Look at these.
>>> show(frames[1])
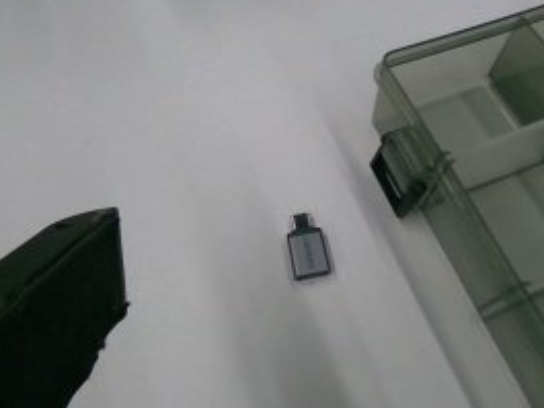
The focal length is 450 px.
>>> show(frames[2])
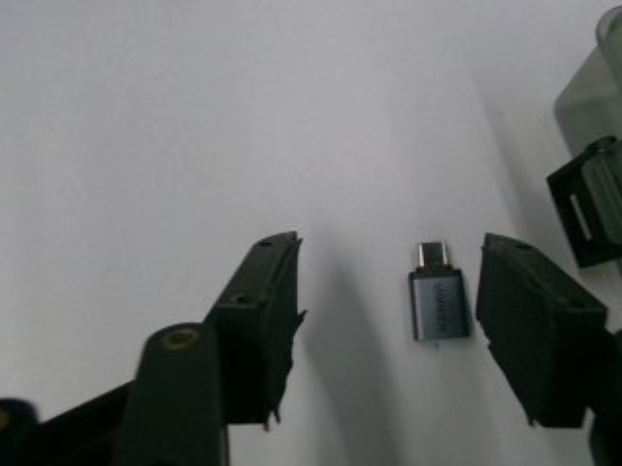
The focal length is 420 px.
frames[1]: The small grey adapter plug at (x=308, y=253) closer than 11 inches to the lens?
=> yep
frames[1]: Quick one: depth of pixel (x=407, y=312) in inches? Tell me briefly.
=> Along the camera's viewing axis, pixel (x=407, y=312) is 6.7 inches out.
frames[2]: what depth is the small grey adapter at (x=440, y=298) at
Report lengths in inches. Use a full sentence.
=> From where the picture was taken, the small grey adapter at (x=440, y=298) is about 4.3 inches away.
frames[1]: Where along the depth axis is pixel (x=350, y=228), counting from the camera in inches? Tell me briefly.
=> Pixel (x=350, y=228) lies at roughly 7.3 inches from the camera.
